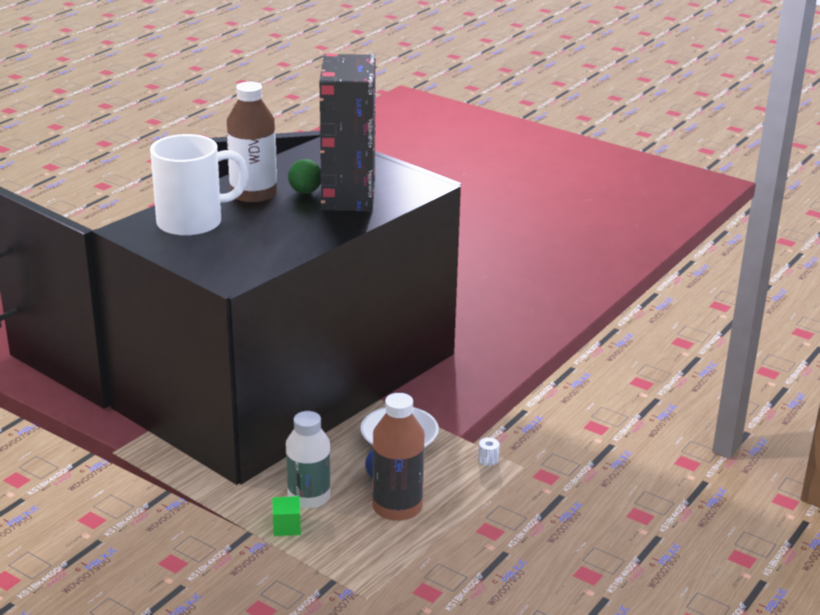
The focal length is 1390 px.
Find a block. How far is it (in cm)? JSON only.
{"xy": [286, 516], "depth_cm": 154.3}
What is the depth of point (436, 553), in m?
2.755
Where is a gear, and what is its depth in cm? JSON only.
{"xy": [488, 452], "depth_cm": 166.6}
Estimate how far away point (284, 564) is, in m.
2.719
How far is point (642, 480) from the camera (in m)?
2.970
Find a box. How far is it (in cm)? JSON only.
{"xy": [347, 131], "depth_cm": 164.2}
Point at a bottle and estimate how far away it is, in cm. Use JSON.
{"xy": [308, 461], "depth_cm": 156.6}
